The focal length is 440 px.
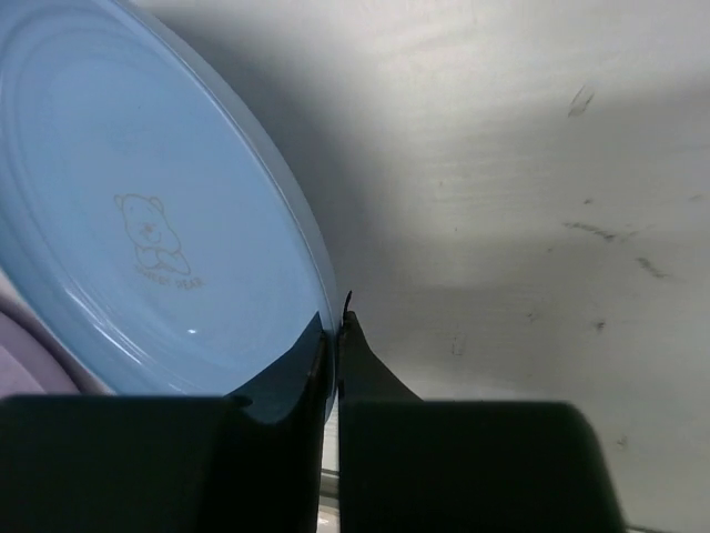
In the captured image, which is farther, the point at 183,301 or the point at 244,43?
the point at 183,301

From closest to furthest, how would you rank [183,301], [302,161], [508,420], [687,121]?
[508,420] → [687,121] → [302,161] → [183,301]

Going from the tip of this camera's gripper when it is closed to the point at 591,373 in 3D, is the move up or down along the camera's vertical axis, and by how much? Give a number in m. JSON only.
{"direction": "down", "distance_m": 0.021}

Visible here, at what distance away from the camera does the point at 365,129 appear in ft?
0.488

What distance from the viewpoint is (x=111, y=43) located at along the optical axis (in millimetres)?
134

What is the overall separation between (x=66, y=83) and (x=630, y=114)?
18.5 centimetres

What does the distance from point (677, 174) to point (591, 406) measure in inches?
3.62

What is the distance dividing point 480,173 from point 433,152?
17 millimetres

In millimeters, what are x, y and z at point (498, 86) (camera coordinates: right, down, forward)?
(43, -55, 128)

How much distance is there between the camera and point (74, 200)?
0.619 feet

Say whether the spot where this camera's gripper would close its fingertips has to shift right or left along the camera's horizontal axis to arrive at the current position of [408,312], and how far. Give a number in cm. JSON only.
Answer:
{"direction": "right", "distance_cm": 2.8}

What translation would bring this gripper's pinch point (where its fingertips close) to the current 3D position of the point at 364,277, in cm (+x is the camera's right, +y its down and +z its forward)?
(1.0, -1.5, 2.8)

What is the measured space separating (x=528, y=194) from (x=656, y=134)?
37 millimetres

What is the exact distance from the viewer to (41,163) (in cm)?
18.3

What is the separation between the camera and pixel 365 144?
0.497 ft

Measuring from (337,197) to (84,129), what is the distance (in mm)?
100

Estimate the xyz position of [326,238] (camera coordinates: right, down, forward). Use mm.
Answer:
(-12, -14, 175)

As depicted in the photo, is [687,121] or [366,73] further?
[366,73]

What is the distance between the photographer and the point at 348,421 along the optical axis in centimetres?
3.3

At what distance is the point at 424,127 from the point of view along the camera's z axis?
141 mm

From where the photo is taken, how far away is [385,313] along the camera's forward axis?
0.183m

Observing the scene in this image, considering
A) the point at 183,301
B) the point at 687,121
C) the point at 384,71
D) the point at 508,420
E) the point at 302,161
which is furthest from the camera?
the point at 183,301

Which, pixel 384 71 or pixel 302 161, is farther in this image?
pixel 302 161

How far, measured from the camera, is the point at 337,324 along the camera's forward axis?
0.130 m

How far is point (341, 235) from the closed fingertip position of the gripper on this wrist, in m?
0.039

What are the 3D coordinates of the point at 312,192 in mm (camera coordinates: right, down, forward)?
(-17, -31, 168)

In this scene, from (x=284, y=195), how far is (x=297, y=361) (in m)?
0.044
